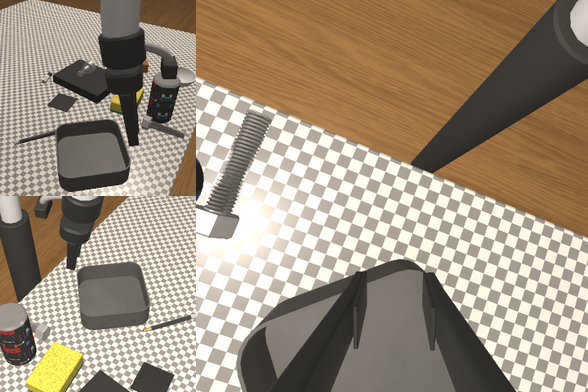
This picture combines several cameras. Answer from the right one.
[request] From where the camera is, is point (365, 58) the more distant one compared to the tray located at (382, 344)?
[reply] yes
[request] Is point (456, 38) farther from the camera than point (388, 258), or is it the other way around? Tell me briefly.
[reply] point (456, 38)
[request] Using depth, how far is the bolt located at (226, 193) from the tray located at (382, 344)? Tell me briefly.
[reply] I get 183 mm.
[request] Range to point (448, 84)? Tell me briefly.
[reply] It's roughly 1075 mm from the lens.
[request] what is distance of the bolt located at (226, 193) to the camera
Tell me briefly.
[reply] The camera is 198 mm from the bolt located at (226, 193).
